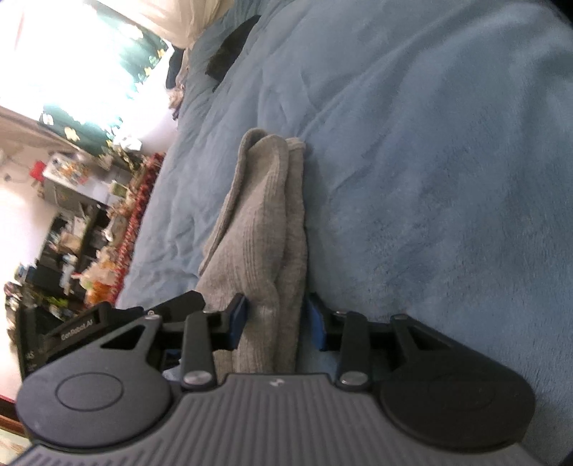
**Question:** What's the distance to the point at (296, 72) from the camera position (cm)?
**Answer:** It's about 23.4 cm away.

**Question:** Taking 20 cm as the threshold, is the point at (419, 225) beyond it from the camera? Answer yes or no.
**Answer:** No

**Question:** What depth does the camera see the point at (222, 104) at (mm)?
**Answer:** I'd say 543 mm.

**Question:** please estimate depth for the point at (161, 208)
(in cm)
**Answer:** Maybe 57.0 cm.

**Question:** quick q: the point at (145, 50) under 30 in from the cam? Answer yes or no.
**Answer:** No

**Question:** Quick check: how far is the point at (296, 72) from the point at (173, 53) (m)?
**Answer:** About 1.825 m apart.

